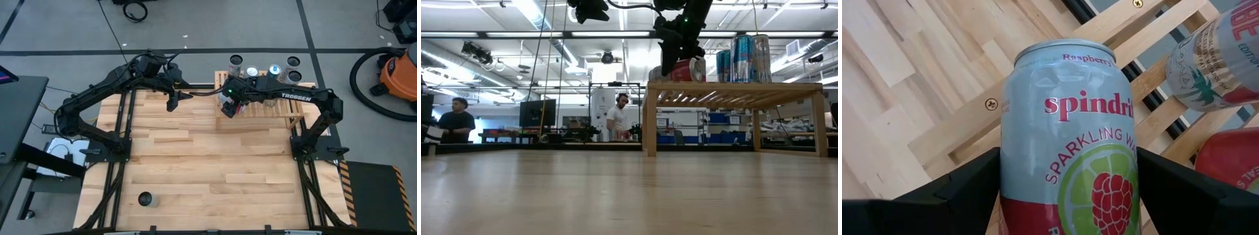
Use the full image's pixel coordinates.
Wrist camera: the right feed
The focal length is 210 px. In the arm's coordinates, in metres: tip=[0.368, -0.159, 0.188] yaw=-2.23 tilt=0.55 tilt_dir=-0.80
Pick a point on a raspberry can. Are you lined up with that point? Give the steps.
Raspberry can: at (1066, 143)
Going straight down, the gripper lands at: (1068, 154)
Gap right in the image ≈ -0.007 m
Gap up in the image ≈ 0.003 m
Image right, in the arm's axes = (cos(yaw), sin(yaw)) = (cos(-2.23), sin(-2.23)) = (-0.612, -0.790)
Image up, in the arm's axes = (-sin(yaw), cos(yaw)) = (0.790, -0.612)
Move = gap right × image right + gap up × image up = -0.007 × (-0.612, -0.790) + 0.003 × (0.790, -0.612) = (0.007, 0.004) m
Goal = tip + move = (0.368, -0.159) + (0.007, 0.004) = (0.375, -0.155) m
Distance to move = √(0.007² + 0.004²) = 0.008 m
Lined up (within 0.02 m)? 0.008 < 0.02, so yes
